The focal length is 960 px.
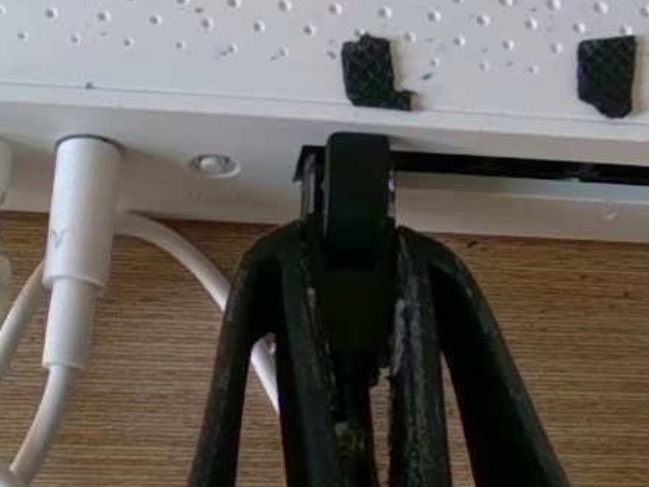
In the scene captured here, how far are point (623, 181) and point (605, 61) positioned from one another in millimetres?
23

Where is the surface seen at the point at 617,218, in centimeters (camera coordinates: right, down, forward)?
(4.5, -0.4, 15.2)

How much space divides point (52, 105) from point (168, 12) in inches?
0.78

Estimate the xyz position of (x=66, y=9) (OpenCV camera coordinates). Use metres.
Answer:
(-0.034, -0.031, 0.124)

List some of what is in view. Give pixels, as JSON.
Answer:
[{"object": "ethernet cable", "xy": [356, 183]}]

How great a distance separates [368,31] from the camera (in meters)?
0.129

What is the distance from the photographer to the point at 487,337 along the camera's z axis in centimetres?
10.7

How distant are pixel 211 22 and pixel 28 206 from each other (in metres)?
0.043

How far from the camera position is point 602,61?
0.426 ft

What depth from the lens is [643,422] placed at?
149 mm

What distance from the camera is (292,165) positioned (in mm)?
136

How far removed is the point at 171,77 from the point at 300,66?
0.017m

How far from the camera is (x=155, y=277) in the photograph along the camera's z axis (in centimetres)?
14.9

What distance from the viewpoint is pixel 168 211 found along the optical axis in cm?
14.9

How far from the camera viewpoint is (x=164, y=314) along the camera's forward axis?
0.479ft
